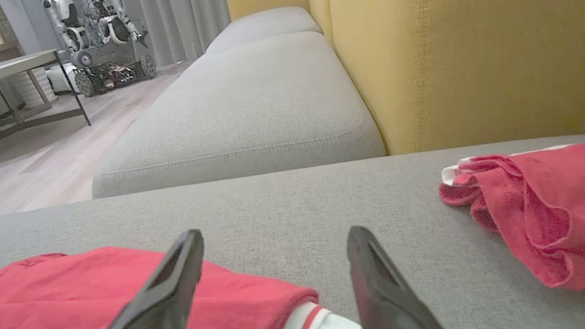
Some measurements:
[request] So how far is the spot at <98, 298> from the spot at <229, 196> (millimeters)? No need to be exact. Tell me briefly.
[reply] ~209 millimeters
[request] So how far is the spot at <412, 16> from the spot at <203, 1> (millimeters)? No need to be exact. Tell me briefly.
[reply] ~3512 millimeters
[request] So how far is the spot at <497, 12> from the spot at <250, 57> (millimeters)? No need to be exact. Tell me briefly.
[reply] ~802 millimeters
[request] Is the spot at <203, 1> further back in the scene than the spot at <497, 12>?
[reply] Yep.
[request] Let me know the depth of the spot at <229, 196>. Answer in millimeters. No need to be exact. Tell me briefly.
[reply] 408 millimeters.
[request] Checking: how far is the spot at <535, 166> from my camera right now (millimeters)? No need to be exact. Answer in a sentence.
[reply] It's 244 millimeters away.
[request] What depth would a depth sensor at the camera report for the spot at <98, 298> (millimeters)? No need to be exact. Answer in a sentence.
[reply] The camera is 212 millimeters from the spot at <98, 298>.
